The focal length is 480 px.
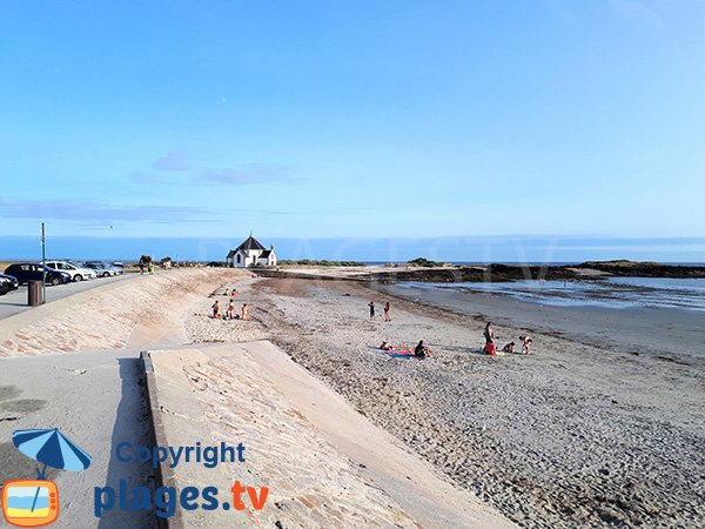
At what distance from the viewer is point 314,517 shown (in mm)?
5039

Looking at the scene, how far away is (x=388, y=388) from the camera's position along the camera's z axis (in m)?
13.9

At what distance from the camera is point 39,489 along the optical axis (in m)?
4.56

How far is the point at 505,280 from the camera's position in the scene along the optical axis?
253ft

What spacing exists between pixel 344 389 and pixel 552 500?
21.8 ft

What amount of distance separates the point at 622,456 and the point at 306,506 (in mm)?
7469

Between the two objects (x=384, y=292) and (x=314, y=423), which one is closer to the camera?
(x=314, y=423)

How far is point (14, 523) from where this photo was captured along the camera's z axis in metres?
4.11

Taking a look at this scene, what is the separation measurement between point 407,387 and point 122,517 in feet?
35.1

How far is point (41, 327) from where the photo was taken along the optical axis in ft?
45.8

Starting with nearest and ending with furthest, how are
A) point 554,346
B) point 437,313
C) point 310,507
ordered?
point 310,507 → point 554,346 → point 437,313

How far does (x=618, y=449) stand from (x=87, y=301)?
19.3 metres

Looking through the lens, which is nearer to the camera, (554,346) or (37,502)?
(37,502)

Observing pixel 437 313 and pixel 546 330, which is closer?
pixel 546 330

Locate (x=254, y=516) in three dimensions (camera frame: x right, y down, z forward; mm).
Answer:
(-938, 2409, 4547)

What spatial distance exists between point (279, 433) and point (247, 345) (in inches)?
285

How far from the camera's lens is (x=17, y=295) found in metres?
21.6

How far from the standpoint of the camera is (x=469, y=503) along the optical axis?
736 centimetres

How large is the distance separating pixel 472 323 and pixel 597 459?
19.2 meters

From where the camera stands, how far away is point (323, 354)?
58.6 feet

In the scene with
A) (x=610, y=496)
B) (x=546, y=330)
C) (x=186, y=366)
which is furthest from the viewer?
(x=546, y=330)

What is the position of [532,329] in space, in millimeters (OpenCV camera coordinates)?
(10132, 3663, 26719)

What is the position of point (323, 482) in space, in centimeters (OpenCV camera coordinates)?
(-38, 285, 621)
